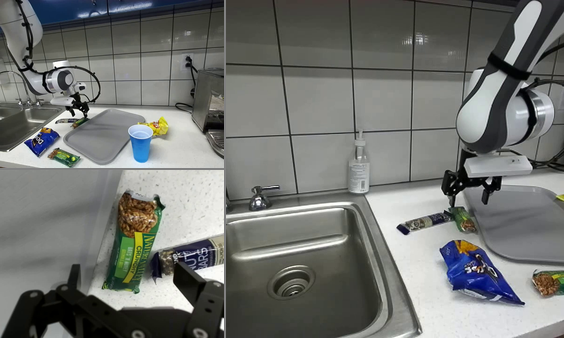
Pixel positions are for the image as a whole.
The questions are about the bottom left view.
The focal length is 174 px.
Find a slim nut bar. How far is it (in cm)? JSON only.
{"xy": [200, 252], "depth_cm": 19.1}
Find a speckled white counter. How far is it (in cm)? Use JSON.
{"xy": [193, 195], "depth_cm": 17.8}
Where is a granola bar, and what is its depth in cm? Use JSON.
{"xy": [135, 245], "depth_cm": 17.9}
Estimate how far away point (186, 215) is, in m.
0.189
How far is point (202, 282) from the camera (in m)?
0.118
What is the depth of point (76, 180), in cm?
17.1
